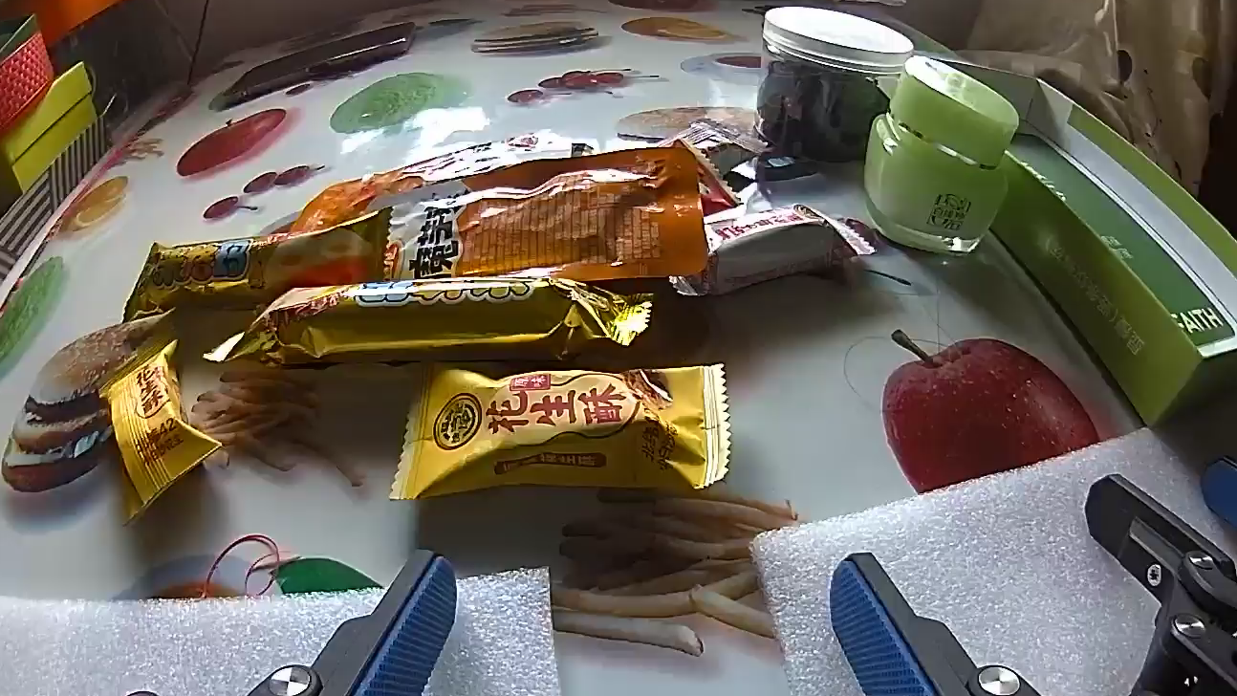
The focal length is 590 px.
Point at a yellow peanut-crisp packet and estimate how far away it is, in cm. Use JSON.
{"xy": [562, 429], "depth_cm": 13.1}
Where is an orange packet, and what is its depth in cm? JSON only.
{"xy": [567, 214], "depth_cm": 17.4}
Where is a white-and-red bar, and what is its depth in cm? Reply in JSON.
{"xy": [771, 243], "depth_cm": 17.6}
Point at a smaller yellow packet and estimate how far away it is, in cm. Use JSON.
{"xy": [156, 424], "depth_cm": 12.8}
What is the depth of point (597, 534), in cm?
13.5
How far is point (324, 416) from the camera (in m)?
0.155
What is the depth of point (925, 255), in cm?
20.4
